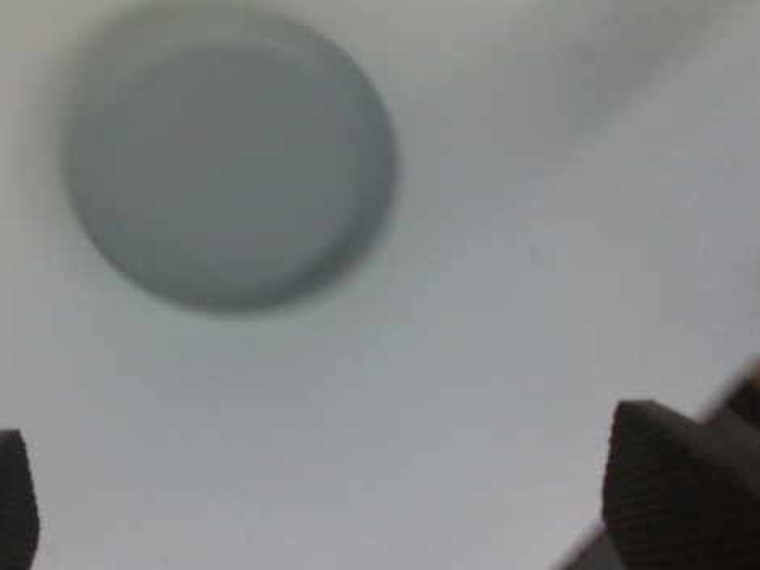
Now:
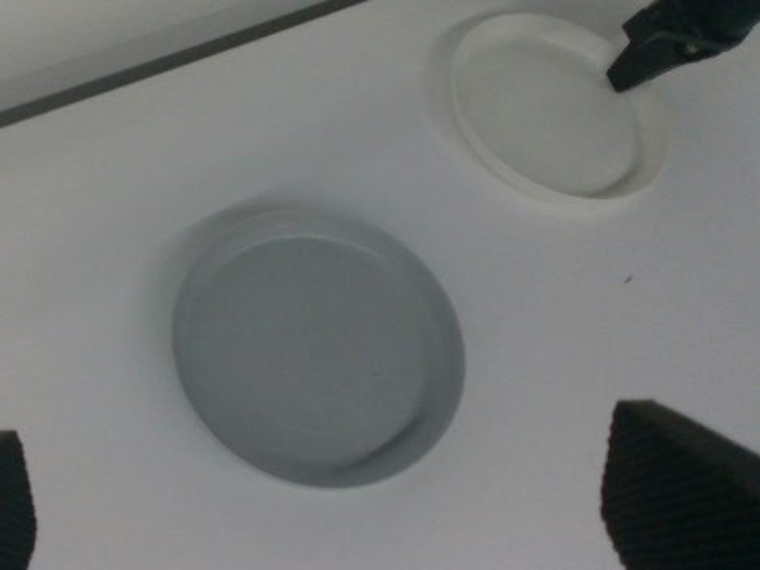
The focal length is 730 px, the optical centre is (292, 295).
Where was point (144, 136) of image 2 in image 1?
out of view
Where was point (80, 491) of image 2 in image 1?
out of view
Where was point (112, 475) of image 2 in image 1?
[17, 308]
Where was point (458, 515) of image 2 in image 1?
[390, 307]
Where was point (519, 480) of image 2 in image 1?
[452, 264]
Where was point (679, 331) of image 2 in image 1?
[623, 86]
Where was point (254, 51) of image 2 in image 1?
out of view
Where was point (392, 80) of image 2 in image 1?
out of view
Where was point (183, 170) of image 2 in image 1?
out of view
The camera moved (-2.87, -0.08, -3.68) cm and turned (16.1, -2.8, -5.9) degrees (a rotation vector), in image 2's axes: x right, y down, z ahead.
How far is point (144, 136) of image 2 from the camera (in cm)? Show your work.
Match in image 1: out of view, so can't triangulate
Depth by eye: about 52.2 cm
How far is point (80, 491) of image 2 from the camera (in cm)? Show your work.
Match in image 1: out of view, so can't triangulate
Depth by eye: about 39.8 cm
